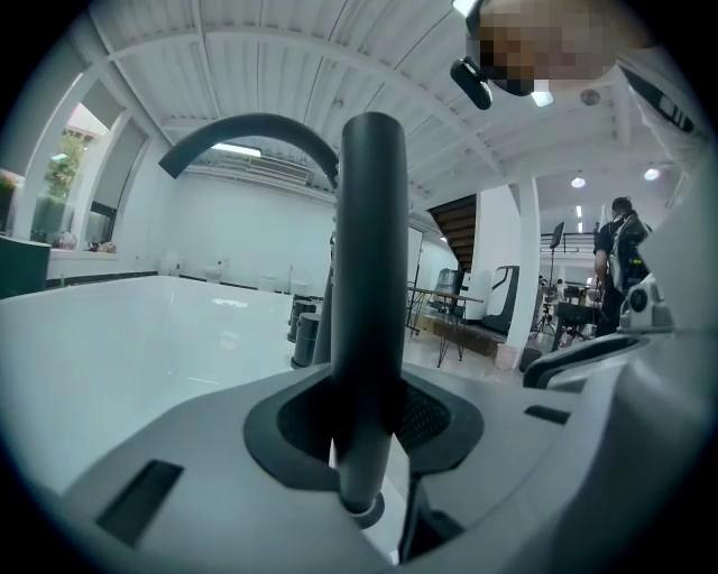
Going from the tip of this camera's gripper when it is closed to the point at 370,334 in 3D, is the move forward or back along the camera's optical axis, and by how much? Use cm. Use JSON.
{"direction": "back", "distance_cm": 4.8}

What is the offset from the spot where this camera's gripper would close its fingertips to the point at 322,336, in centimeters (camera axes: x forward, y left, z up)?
(4.7, 4.4, 0.1)

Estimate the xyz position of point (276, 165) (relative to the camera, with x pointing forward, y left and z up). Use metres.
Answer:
(2.779, 1.657, 2.340)

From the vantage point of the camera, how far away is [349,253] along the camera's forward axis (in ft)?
0.205

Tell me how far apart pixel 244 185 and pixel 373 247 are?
15.321 ft

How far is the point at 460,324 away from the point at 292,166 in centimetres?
424.5

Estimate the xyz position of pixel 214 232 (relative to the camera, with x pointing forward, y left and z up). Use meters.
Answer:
(3.014, 3.229, 1.112)

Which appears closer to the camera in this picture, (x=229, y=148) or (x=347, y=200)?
(x=347, y=200)

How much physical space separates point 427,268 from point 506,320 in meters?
3.480

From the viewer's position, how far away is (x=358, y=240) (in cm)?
6.2

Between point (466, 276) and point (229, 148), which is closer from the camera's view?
point (229, 148)

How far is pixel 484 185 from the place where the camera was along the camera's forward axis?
2.215 m

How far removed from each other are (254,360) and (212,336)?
0.126 m

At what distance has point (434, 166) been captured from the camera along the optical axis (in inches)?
96.56

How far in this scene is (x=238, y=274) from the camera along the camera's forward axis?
11.015 ft

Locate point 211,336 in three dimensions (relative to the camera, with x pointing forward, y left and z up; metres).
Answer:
(0.271, 0.302, -0.112)

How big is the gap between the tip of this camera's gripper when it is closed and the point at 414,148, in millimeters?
3088

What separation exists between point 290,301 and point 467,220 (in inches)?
157.84

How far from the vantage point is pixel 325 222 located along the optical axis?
4.068 metres

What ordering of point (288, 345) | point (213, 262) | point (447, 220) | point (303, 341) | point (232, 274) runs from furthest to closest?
point (447, 220)
point (232, 274)
point (213, 262)
point (288, 345)
point (303, 341)

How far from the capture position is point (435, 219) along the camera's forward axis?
3.847m

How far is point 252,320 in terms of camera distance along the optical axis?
0.420 m

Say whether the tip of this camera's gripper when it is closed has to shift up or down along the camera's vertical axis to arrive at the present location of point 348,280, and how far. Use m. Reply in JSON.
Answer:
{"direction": "up", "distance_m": 0.054}

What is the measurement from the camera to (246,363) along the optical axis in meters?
0.228

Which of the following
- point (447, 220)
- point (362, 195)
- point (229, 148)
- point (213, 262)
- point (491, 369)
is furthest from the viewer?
point (447, 220)

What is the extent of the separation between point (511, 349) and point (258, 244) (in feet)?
15.836

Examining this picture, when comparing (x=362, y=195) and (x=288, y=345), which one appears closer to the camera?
(x=362, y=195)
